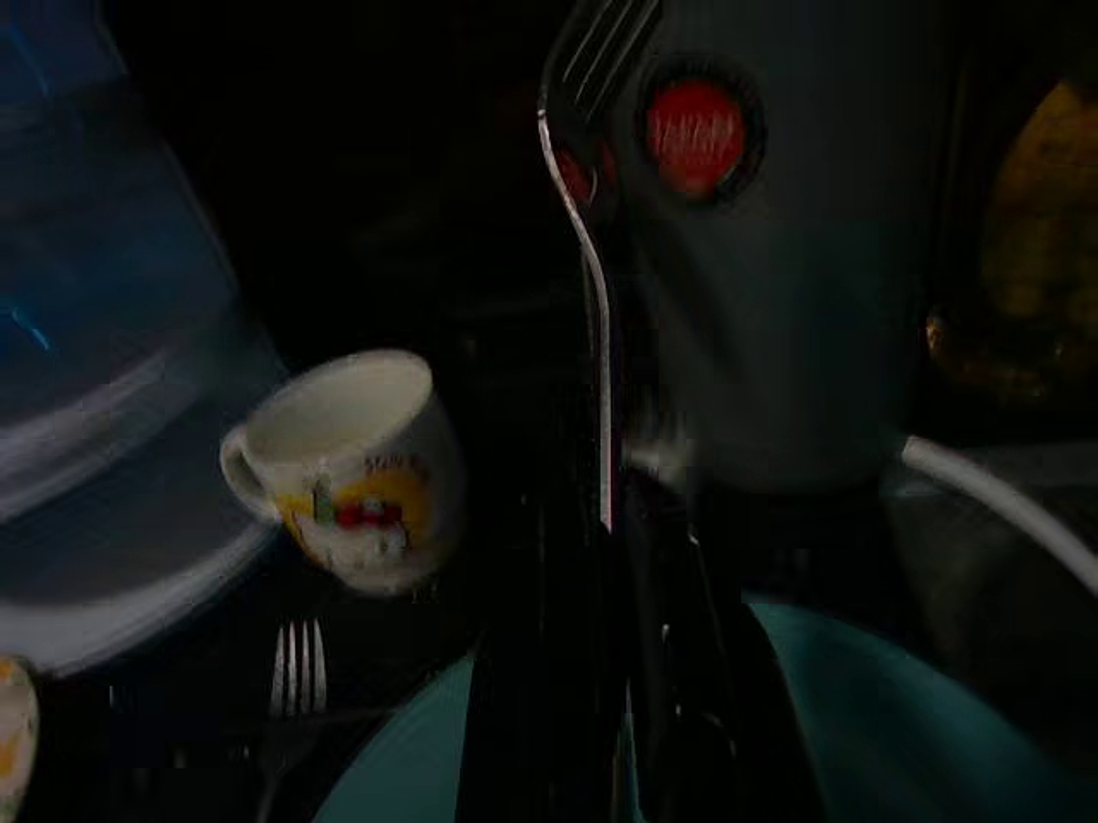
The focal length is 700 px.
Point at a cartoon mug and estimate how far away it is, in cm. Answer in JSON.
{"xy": [349, 455], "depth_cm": 26.6}
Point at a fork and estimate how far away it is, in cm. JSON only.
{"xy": [299, 681], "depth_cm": 28.1}
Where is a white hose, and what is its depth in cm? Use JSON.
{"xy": [923, 455], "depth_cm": 30.6}
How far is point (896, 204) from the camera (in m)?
0.241
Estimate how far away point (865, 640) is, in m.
0.212
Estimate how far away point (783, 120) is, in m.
0.217
